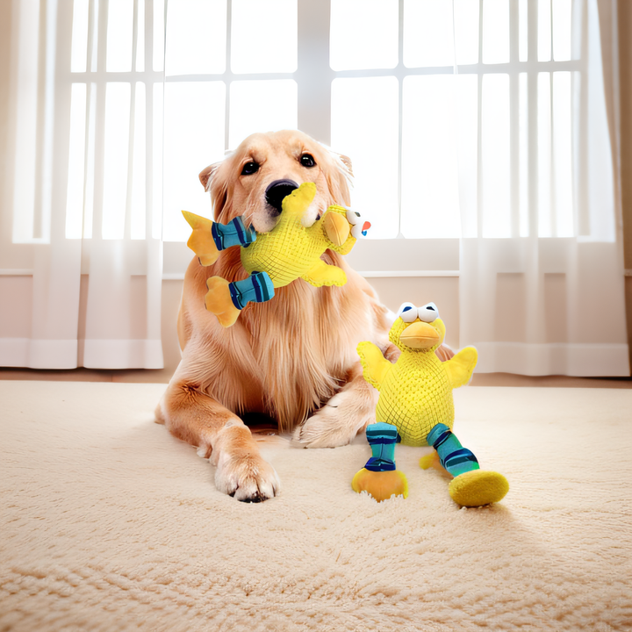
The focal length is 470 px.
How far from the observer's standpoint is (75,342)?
2.27m

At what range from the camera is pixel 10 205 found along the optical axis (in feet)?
7.93

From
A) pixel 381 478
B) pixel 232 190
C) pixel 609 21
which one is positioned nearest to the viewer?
pixel 381 478

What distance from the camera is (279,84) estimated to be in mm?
2428

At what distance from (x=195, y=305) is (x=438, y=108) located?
1.91 m

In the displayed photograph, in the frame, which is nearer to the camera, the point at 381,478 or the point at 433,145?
the point at 381,478

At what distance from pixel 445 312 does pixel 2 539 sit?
202 cm

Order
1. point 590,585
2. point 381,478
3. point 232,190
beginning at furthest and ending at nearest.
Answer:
point 232,190
point 381,478
point 590,585

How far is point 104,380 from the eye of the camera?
2.29m

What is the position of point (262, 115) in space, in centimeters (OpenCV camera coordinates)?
(-28, -104, 244)

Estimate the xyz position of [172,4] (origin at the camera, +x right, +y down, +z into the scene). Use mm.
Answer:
(-757, -1641, 2484)

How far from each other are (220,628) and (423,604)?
18 cm

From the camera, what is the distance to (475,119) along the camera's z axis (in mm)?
2191

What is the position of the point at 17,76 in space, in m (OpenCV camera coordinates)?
(-1.50, -1.20, 2.37)

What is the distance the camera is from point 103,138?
234 centimetres

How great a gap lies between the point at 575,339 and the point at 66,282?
2.41 meters

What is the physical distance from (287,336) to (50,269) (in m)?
1.84

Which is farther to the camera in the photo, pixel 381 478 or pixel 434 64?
pixel 434 64

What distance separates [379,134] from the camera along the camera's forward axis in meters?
2.42

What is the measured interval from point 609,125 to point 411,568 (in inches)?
92.5

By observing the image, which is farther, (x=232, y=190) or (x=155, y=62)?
(x=155, y=62)

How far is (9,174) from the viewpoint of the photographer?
2.41 metres

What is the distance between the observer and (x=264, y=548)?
52 centimetres
